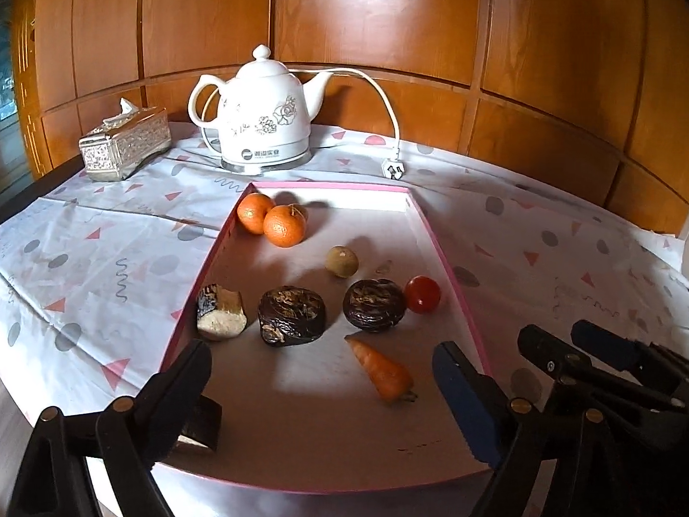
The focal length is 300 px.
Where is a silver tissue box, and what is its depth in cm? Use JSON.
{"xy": [125, 145], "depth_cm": 40.7}
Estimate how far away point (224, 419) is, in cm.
14.4
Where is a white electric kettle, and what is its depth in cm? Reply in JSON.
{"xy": [266, 116], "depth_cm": 37.1}
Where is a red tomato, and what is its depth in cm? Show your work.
Pixel: (423, 294)
Endpoints: (418, 275), (427, 313)
Apparent size = sqrt((427 - 418)**2 + (313 - 275)**2) = 39 px
Real size ~ 2.8 cm
Distance from the camera = focal length * real size / apparent size = 300 * 2.8 / 39 = 21.5 cm
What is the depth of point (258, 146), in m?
0.397
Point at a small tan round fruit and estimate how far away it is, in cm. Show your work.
Pixel: (342, 261)
Endpoints: (326, 254), (357, 269)
Apparent size = sqrt((357 - 326)**2 + (269 - 254)**2) = 34 px
Real size ~ 2.8 cm
Distance from the camera = focal length * real size / apparent size = 300 * 2.8 / 34 = 24.7 cm
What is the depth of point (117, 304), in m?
0.208
